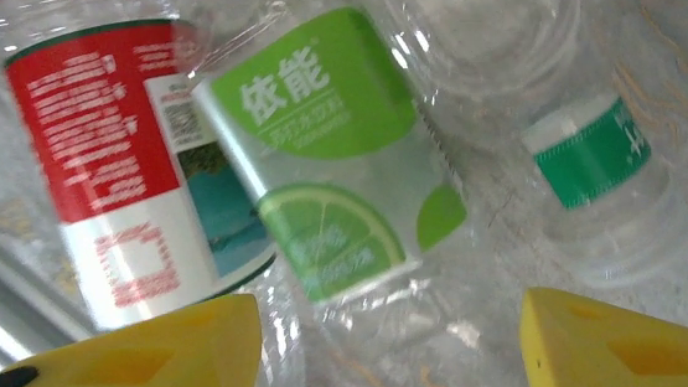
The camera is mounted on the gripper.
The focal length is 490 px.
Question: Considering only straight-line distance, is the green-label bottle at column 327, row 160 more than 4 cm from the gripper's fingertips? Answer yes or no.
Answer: Yes

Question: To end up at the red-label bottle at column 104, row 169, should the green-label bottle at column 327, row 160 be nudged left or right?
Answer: Left

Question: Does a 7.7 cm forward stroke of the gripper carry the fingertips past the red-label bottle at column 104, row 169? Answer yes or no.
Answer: Yes

